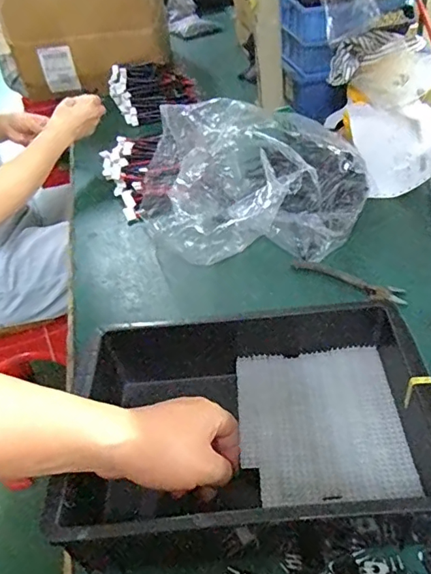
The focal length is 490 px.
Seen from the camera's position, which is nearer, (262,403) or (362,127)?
(262,403)

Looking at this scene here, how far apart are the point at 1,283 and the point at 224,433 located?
25.24 inches

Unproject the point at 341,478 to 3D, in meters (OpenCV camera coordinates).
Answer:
(0.102, 0.155, 0.386)

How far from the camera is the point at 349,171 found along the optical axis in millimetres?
718

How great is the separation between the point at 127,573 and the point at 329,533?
0.16m

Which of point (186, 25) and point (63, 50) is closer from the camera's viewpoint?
point (63, 50)

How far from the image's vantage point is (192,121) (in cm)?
78.3

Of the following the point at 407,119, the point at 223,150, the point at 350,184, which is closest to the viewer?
the point at 223,150

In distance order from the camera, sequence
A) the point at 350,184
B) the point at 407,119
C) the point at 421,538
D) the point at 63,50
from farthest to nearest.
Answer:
1. the point at 63,50
2. the point at 407,119
3. the point at 350,184
4. the point at 421,538

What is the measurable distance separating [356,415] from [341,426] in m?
0.02

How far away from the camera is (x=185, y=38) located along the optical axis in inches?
63.78

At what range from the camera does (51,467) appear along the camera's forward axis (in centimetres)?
32.4

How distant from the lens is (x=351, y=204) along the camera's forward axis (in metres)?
0.70

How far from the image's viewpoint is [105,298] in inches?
25.09

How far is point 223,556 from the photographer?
37.7cm

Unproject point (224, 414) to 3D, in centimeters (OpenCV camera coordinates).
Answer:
(0.8, 10.6, 40.2)

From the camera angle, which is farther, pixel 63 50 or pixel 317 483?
pixel 63 50

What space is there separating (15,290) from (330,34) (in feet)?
2.45

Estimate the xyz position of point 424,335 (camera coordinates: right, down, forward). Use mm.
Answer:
(228, 53, 517)

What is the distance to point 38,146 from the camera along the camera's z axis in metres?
0.81

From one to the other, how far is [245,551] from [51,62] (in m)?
1.17

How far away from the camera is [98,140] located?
1.10 metres

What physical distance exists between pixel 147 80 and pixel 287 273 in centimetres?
68.7
